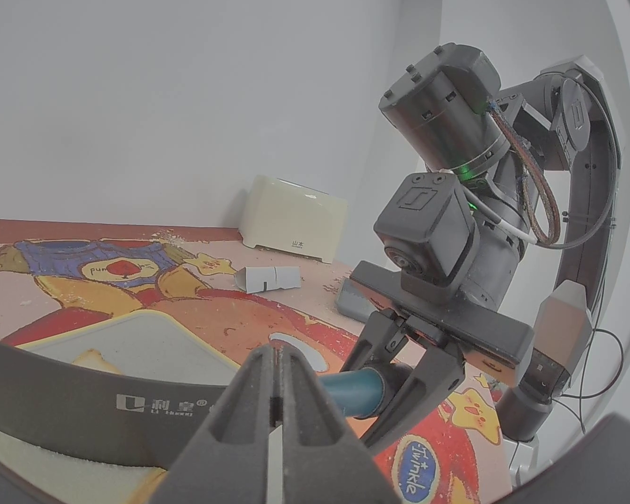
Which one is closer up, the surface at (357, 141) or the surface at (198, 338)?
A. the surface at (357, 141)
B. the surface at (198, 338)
B.
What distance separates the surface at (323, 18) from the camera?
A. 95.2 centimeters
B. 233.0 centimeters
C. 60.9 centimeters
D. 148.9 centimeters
C.
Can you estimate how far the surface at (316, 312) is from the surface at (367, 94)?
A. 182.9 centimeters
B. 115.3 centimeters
B.
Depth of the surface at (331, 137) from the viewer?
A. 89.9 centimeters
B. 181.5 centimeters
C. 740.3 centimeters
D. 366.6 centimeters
A.
